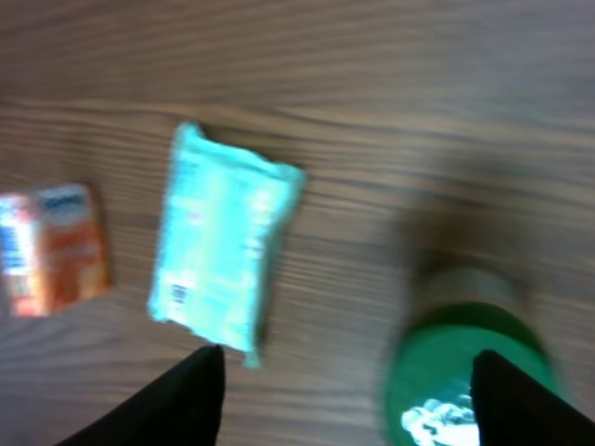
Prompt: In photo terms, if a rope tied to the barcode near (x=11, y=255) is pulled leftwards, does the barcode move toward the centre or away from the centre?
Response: away from the centre

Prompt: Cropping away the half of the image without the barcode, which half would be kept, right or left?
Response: left

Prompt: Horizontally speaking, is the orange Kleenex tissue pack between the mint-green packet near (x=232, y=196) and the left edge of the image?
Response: yes

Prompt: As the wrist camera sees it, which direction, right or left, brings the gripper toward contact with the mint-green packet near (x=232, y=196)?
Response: left

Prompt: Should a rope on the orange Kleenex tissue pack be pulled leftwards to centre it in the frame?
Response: no

